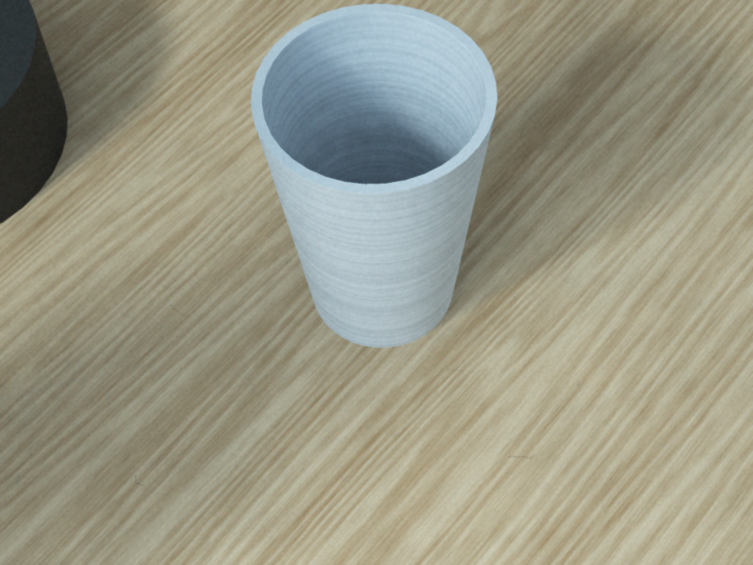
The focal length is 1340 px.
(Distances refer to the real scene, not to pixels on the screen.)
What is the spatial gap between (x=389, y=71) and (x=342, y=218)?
6.1cm

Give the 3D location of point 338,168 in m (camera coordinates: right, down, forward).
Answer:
(-0.012, -0.037, 0.434)

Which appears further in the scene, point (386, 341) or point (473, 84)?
point (386, 341)

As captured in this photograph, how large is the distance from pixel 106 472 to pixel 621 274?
18.2 cm

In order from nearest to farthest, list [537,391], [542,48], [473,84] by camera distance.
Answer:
1. [473,84]
2. [537,391]
3. [542,48]

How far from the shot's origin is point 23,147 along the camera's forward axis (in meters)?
0.462

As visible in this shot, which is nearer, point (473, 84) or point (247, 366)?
point (473, 84)

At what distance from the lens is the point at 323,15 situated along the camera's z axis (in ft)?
1.274

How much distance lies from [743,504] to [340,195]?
16.1cm

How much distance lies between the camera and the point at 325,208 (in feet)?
1.202

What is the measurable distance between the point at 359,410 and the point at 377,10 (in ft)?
0.417

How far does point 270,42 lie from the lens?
51.7 centimetres

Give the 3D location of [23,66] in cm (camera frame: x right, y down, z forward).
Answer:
(-11.8, -7.2, 45.0)

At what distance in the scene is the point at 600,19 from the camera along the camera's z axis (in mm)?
519

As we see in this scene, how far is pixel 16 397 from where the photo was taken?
43.7 centimetres

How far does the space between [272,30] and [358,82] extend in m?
0.122

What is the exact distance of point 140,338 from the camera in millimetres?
448

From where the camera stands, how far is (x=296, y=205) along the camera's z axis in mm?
378

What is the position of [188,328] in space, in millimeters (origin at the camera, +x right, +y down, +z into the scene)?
(-63, 15, 449)

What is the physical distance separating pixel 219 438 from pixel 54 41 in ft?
0.610

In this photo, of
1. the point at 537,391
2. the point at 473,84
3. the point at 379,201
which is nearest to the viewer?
the point at 379,201

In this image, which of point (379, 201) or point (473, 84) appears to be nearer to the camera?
point (379, 201)

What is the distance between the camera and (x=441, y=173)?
356 mm
